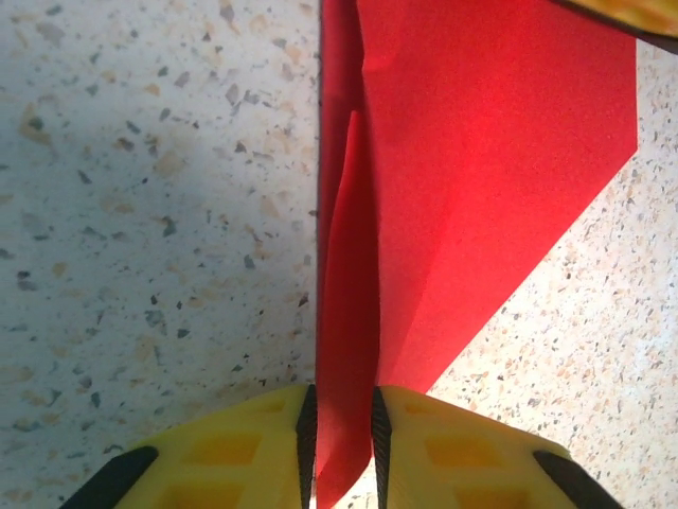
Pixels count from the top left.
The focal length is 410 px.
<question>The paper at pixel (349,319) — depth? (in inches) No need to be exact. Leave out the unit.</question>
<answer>4</answer>
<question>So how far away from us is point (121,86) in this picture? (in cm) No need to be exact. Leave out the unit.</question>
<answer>7</answer>
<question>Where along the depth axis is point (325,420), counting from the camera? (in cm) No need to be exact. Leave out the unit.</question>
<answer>10</answer>
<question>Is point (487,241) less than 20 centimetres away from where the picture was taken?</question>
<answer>yep</answer>
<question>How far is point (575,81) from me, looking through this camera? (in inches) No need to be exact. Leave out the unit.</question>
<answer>5</answer>
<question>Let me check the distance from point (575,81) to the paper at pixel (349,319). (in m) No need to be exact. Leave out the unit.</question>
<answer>0.10</answer>
